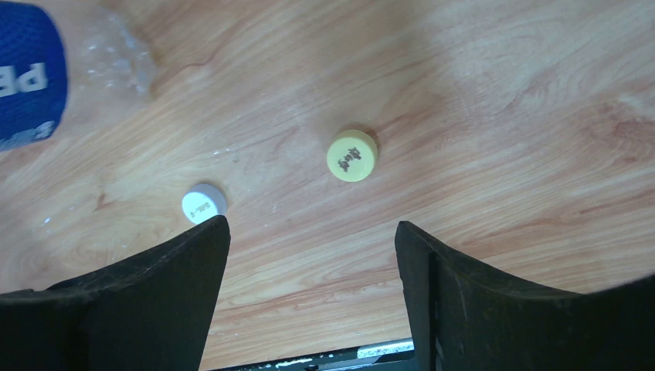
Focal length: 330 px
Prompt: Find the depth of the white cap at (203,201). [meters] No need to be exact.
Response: 0.23 m

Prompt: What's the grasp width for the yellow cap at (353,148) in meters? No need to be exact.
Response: 0.03 m

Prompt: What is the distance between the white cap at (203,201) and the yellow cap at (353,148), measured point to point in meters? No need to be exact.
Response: 0.11 m

